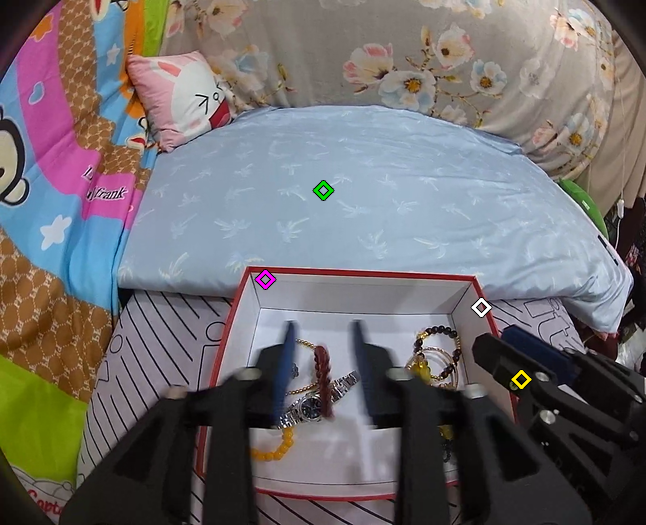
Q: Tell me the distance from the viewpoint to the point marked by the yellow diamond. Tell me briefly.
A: 2.9 inches or so.
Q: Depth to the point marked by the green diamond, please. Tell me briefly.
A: 15.1 inches from the camera.
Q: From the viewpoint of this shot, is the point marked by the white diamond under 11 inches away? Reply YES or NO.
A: YES
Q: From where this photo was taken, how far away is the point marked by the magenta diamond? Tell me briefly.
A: It's about 9.2 inches away.
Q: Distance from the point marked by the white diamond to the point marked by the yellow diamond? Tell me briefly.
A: Straight line: 5.7 inches.
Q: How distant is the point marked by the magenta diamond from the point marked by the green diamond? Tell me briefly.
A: It comes to 8.1 inches.
